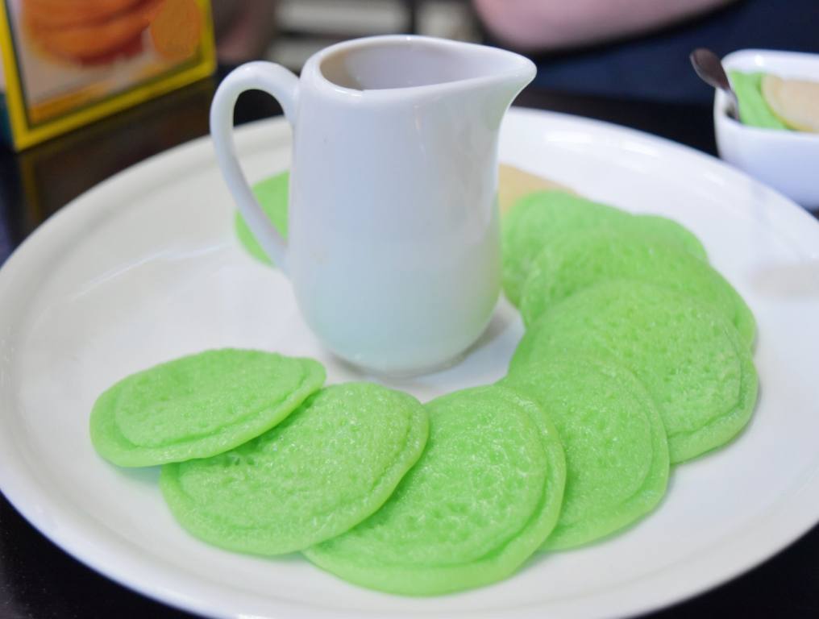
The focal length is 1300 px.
Question: Is distance camera to the green pancake at x=302, y=471 smaller than 80 centimeters? (yes/no)
Answer: Yes

Question: The white ceramic pitcher at x=388, y=193 — depth?
Answer: Approximately 36.8 centimeters

Question: Give me the range from the camera to the pitcher handle at x=226, y=147.
Answer: Approximately 40.1 centimeters

Question: Depth of the metal spoon at x=715, y=76 from the viewer?
Answer: Approximately 50.5 centimeters

Question: how far away is the metal spoon at x=715, y=76 from the green pancake at x=302, y=471
Answer: Approximately 25.7 centimeters

Question: So how far is the white ceramic pitcher at x=388, y=193 from the pitcher handle at x=226, y=147?
Answer: Approximately 6.2 centimeters

Question: How far is the green food in bowl at x=754, y=101 from me, looking through this camera?
Answer: Approximately 51.1 centimeters

Question: Let me know the depth of pixel x=804, y=184.
Answer: Approximately 48.4 centimeters

